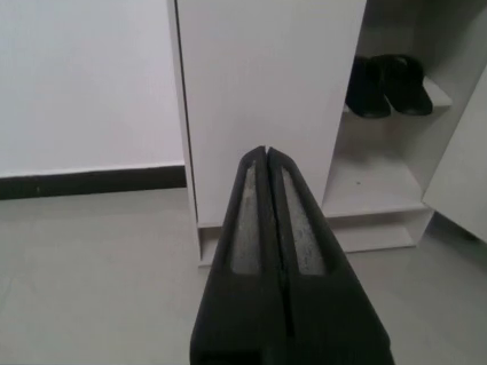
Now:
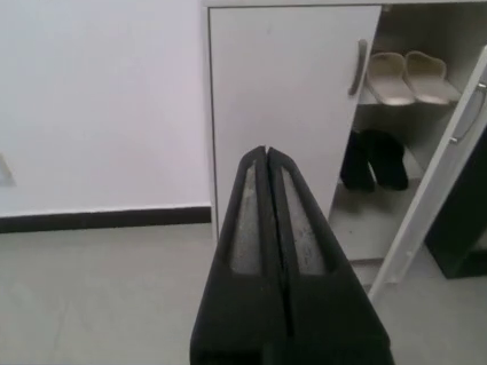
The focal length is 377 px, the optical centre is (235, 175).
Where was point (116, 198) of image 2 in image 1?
[73, 156]
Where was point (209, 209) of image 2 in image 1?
[183, 169]
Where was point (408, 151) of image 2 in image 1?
[428, 77]
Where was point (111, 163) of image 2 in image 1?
[63, 107]
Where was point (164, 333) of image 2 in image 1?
[130, 314]
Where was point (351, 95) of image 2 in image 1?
out of view
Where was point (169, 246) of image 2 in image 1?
[139, 214]
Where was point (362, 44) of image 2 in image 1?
out of view
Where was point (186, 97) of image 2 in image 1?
[149, 13]
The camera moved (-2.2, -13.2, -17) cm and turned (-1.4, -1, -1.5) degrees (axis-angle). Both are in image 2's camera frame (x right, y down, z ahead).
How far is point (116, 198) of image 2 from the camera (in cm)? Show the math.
Same point in image 1: (73, 156)
Lens distortion: small
With the camera's turn undone = (73, 156) rotated by (1.4, 1, 1.5) degrees = (81, 143)
Shift in y = 143 - 198 = -55 px
Pixels from centre = 143 - 175 = -32 px
Depth = (focal length · move down - pixels from centre · move ahead) / shift = (377 · (-13.2) - (-32) · (-17)) / (-55) = (-4976.4 - 544) / (-55) = -5520.4 / (-55) = 100.4 cm
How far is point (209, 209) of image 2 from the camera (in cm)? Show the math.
Same point in image 1: (183, 169)
Lens distortion: small
With the camera's turn undone = (183, 169) rotated by (1.4, 1, 1.5) degrees = (190, 159)
Shift in y = 159 - 209 = -50 px
Pixels from centre = 159 - 175 = -16 px
Depth = (focal length · move down - pixels from centre · move ahead) / shift = (377 · (-13.2) - (-16) · (-17)) / (-50) = (-4976.4 - 272) / (-50) = -5248.4 / (-50) = 105.0 cm
